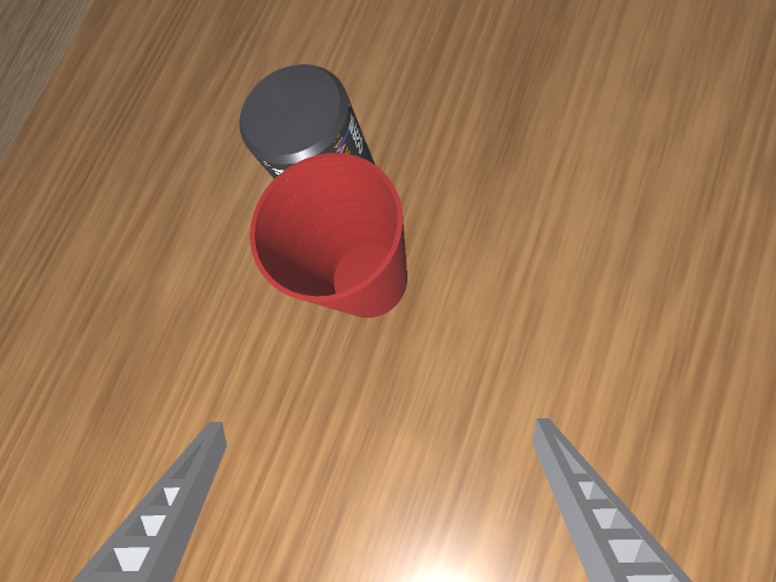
- For the fingertips, which is closer: the spot at pixel (x=754, y=540) or the cup located at (x=332, y=235)?
- It's the cup located at (x=332, y=235).
- Fingertips to the can located at (x=300, y=118): how far in millimetres? Roughly is fine.
- Around 220 millimetres, I'd say.
- Left or right: which way must the jaws travel to line up with the spot at pixel (x=535, y=142)?
- Right, no doubt.
- How far should I advance the hand so its fingertips are level with the spot at pixel (x=421, y=256) in millimetres? Roughly is fine.
- Roughly 238 millimetres.
- fingertips to the spot at pixel (x=535, y=142), forward component along the approach axis only in millimetres? Roughly is fine.
- About 282 millimetres along the axis.
- does the gripper need to shift left to line up with the spot at pixel (x=421, y=256)
(yes/no)
- no
